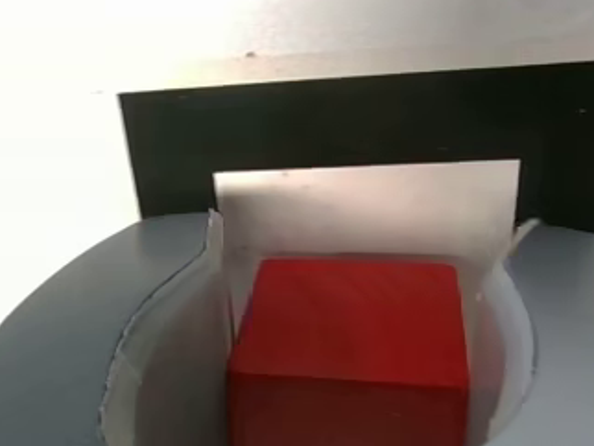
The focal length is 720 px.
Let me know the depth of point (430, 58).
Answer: 14.1 cm.
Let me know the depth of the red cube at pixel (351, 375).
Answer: 12.3 cm.
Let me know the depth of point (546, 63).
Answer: 14.0 cm.
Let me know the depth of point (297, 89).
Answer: 14.5 cm.
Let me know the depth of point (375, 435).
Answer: 12.6 cm.
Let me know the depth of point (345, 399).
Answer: 12.3 cm.
